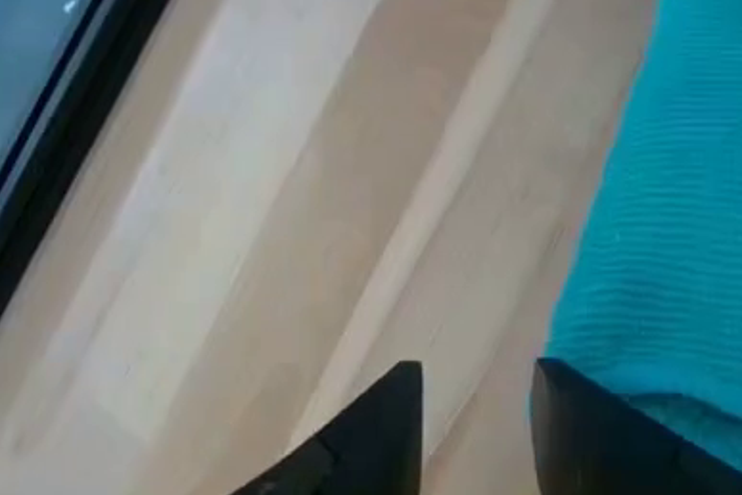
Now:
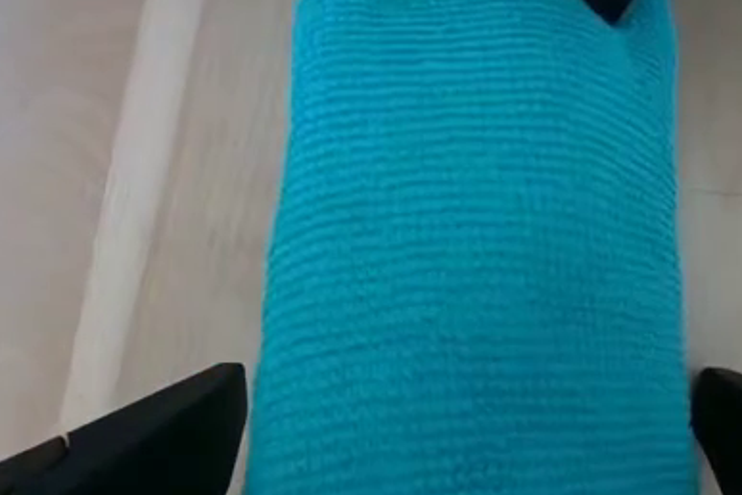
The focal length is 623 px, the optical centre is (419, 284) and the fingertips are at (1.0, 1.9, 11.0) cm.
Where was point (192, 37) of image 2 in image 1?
[536, 31]
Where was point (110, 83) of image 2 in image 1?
[463, 65]
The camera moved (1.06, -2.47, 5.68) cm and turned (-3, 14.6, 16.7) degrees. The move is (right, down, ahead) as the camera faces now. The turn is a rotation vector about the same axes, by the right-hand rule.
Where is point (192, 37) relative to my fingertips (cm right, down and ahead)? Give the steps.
Match in image 1: (536, 31)
Lens distortion: small
Without the rotation = (536, 31) rotated by (3, -14.6, -16.7) degrees = (295, -8)
Parallax in x = 295 - 192 = 103 px
Pixels from centre = 295 - 419 = -124 px
Depth = (focal length × move right - pixels from centre × move ahead) / parallax = (623 × 1.06 - (-124) × 5.68) / 103 = (660.38 - (-704.32)) / 103 = 1364.7 / 103 = 13.2 cm
Right of the camera = (x - centre x) × depth / focal length = (192 - 419) × 13.2 / 623 = -4.8 cm
Down from the camera = (y - centre y) × depth / focal length = (37 - 284) × 13.2 / 623 = -5.2 cm
From the fingertips = (right, down, depth) - fingertips = (-4.8, -5.2, 13.2) - (1.0, 1.9, 11.0) = (-5.8, -7.1, 2.2) cm
Between the fingers? no
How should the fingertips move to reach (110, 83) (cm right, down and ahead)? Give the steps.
Match in image 1: (463, 65)
Lens distortion: small
Without the rotation = (463, 65) rotated by (3, -14.6, -16.7) degrees = (231, 41)
Parallax in x = 231 - 110 = 121 px
Pixels from centre = 231 - 419 = -188 px
Depth = (focal length × move right - pixels from centre × move ahead) / parallax = (623 × 1.06 - (-188) × 5.68) / 121 = (660.38 - (-1067.84)) / 121 = 1728.22 / 121 = 14.3 cm
Right of the camera = (x - centre x) × depth / focal length = (110 - 419) × 14.3 / 623 = -7.1 cm
Down from the camera = (y - centre y) × depth / focal length = (83 - 284) × 14.3 / 623 = -4.6 cm
From the fingertips = (right, down, depth) - fingertips = (-7.1, -4.6, 14.3) - (1.0, 1.9, 11.0) = (-8.1, -6.5, 3.3) cm
Between the fingers? no
